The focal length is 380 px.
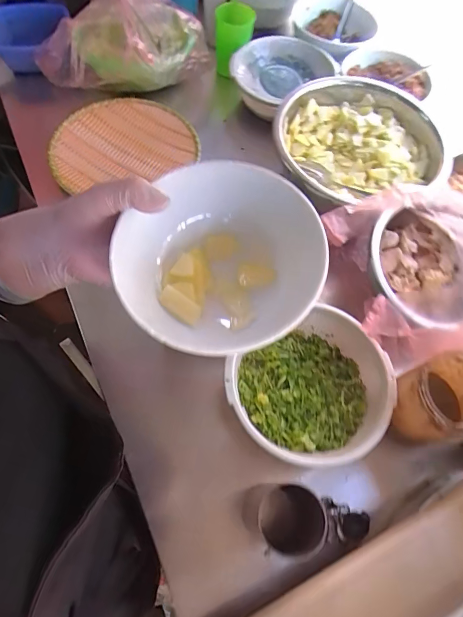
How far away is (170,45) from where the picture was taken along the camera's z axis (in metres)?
0.66

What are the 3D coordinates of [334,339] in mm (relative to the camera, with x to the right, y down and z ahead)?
(142, 43, 524)

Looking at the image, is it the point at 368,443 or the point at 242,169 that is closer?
the point at 242,169

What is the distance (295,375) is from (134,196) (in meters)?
0.33

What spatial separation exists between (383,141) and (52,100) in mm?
594

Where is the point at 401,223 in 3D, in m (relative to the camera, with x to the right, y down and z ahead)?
(0.252, -0.126, 0.563)

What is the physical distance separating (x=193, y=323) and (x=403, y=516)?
13.58 inches

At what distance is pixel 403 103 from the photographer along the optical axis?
64.7 centimetres

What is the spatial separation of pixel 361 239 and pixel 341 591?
46.3cm

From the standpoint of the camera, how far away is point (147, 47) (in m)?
0.60

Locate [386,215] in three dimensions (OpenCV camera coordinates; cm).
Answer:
(20.4, -12.3, 50.2)

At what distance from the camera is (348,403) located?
0.47 metres

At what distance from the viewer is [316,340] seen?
52.0 cm

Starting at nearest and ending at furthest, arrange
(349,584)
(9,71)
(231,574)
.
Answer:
(349,584), (231,574), (9,71)

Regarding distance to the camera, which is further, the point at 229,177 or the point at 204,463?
the point at 204,463

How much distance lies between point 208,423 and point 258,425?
177 mm

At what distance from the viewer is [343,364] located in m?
0.51

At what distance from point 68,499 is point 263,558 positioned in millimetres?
295

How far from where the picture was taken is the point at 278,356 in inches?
19.54

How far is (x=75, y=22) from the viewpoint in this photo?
603mm

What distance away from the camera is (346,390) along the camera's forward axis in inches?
19.12

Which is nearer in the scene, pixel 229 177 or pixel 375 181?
pixel 229 177

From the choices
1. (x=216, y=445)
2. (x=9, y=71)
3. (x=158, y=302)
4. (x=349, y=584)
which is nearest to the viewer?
(x=158, y=302)
